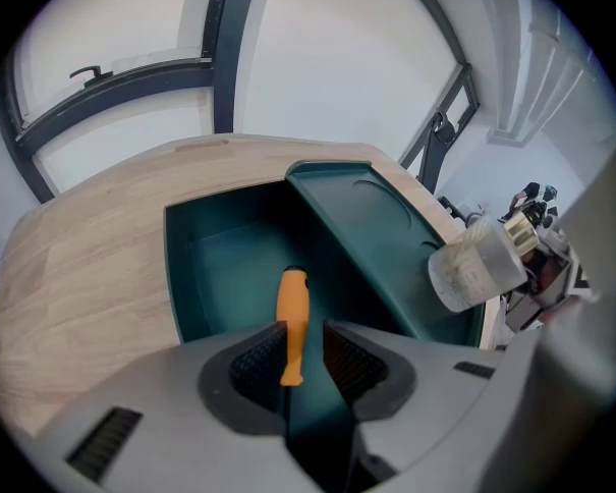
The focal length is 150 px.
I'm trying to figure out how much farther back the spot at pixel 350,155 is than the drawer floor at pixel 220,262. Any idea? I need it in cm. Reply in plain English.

27.6 cm more distance.

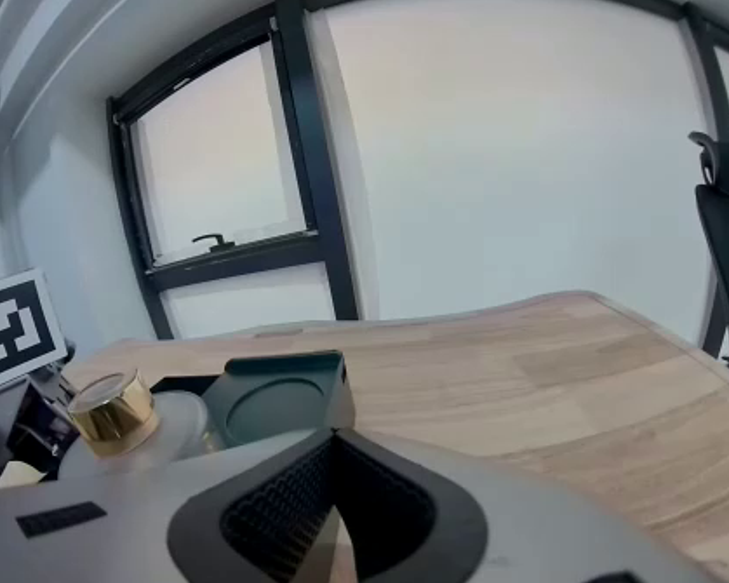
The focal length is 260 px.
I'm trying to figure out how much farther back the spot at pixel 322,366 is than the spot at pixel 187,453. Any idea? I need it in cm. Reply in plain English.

17.7 cm more distance.

